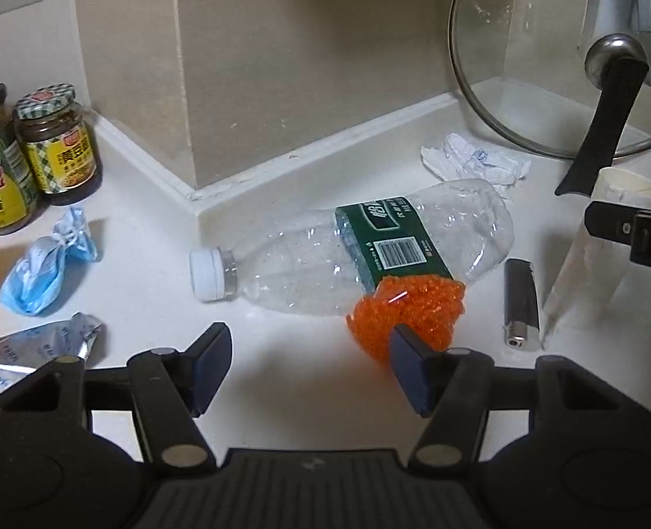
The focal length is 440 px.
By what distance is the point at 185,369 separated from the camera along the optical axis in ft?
0.334

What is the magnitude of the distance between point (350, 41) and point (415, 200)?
0.132 m

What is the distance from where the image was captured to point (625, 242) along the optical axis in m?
0.182

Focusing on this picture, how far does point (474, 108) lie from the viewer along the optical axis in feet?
1.398

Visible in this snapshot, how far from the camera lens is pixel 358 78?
321mm

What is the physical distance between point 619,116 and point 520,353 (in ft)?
0.831

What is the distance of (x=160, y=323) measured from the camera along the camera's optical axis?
0.260 metres

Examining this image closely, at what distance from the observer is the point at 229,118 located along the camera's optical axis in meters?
0.255

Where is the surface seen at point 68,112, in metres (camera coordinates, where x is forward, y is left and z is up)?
(0.311, 0.223, 0.128)

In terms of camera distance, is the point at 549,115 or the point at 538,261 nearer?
the point at 538,261

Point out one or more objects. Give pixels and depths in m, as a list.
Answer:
- white tabletop (277,346): 0.254 m
- white countertop (264,219): 0.301 m

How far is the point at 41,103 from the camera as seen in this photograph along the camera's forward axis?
0.289 metres

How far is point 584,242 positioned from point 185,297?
10.05 inches

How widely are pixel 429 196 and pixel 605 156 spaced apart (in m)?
0.206

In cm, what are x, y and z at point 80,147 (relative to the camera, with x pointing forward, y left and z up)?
(33.3, 22.0, 10.1)

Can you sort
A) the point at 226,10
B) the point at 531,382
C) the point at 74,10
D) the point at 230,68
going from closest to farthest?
the point at 531,382
the point at 226,10
the point at 230,68
the point at 74,10

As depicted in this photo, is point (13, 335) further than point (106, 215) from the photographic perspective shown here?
No

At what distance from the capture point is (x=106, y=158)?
354mm
